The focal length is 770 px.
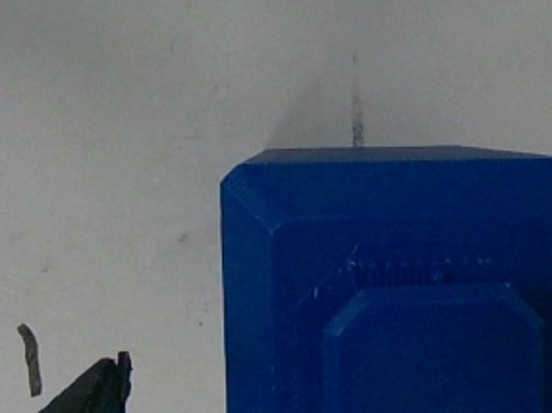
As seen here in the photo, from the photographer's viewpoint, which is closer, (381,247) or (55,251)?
(381,247)

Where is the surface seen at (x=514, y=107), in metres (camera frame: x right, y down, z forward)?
(0.052, -0.022, 0.165)

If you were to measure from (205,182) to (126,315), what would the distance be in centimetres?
3.4

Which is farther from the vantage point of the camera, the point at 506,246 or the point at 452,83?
the point at 452,83

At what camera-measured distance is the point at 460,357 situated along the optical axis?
8.3 cm

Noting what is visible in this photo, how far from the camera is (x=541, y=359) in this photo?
0.278 feet

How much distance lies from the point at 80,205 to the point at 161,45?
3.8 cm

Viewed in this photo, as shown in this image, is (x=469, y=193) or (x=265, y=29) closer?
(x=469, y=193)

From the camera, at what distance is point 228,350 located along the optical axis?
0.099 meters

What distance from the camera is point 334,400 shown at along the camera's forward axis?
3.28 inches

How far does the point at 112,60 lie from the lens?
16.5 cm

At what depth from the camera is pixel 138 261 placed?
0.169 meters

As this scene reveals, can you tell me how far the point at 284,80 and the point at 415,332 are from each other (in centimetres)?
9.3

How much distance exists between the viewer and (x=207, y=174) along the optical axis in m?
0.167

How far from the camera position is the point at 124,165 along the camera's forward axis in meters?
0.167

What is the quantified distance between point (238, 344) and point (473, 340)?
3.0 centimetres

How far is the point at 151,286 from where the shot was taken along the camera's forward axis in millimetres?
169

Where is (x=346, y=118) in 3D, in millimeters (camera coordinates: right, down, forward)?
(15, -19, 165)

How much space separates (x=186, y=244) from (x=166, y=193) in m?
0.012

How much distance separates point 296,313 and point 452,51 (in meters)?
0.094

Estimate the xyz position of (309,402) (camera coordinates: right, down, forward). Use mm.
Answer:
(4, 23, 90)
